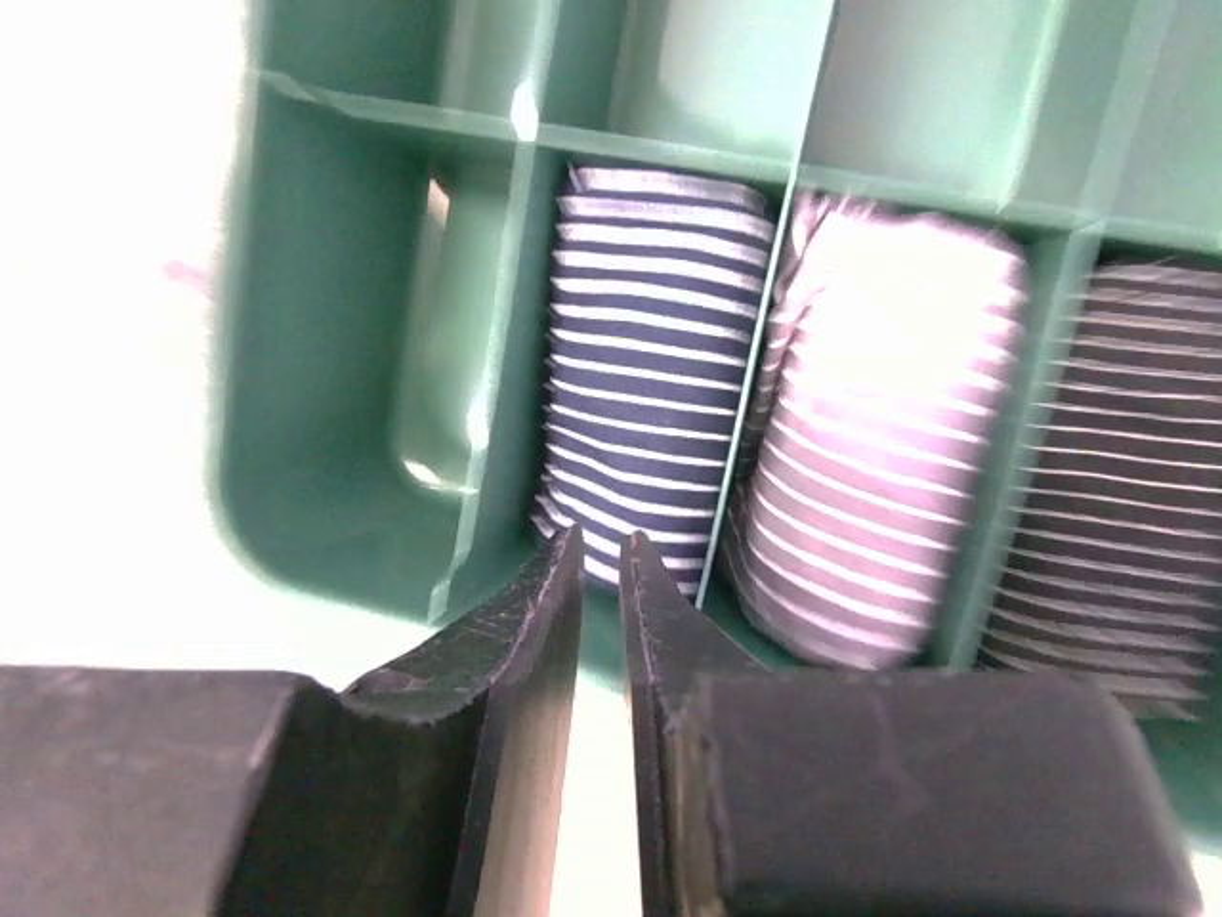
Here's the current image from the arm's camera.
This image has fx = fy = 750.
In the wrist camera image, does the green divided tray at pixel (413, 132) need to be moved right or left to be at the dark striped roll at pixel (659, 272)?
right
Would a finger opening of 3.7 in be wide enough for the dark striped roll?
yes
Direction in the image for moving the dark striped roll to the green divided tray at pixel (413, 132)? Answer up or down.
up
